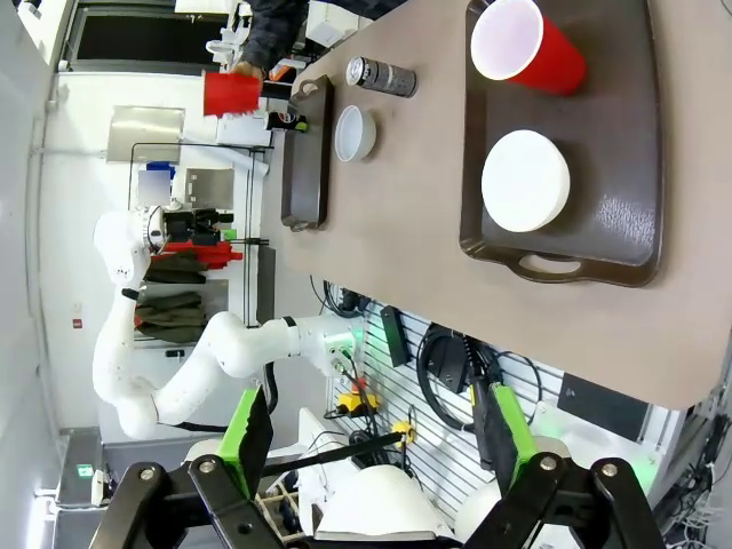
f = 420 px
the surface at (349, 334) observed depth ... 4 feet.
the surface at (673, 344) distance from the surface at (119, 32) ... 16 feet.
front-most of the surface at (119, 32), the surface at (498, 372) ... The surface at (498, 372).
